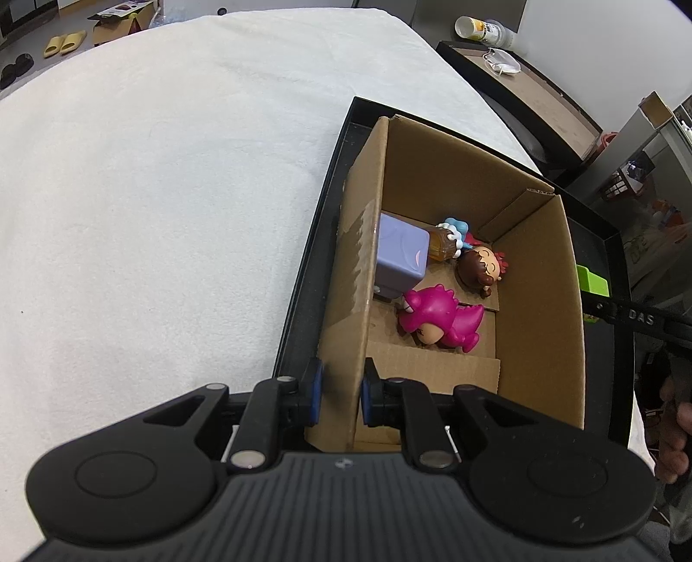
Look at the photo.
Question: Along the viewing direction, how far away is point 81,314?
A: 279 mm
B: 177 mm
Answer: B

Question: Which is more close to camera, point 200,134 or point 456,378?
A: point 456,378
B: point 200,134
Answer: A

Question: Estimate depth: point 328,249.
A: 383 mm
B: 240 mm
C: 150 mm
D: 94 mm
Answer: B

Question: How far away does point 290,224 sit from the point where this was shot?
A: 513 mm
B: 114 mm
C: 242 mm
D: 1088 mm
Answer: C

